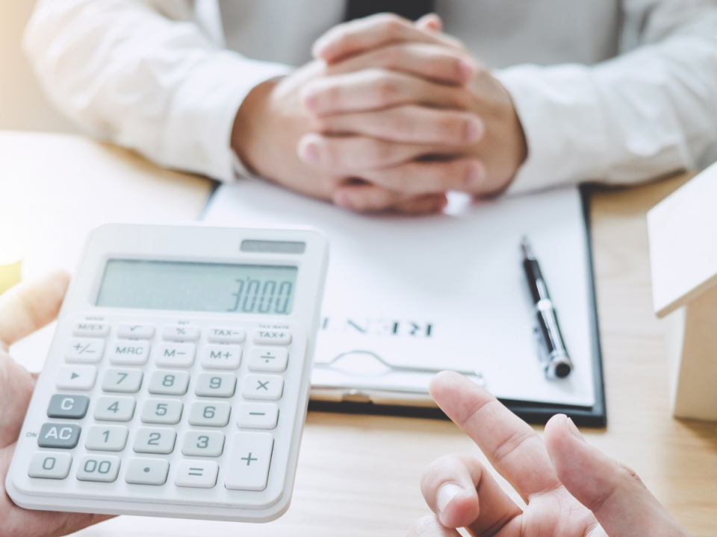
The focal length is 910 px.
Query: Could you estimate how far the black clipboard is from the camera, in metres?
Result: 0.467 metres.
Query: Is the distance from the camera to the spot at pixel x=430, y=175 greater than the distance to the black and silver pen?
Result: Yep.
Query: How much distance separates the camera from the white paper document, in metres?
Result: 0.539 metres.
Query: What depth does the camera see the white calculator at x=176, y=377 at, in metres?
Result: 0.441 metres.
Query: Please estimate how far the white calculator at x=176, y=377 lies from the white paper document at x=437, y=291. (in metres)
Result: 0.171 metres.
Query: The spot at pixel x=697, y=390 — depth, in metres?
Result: 0.458 metres.
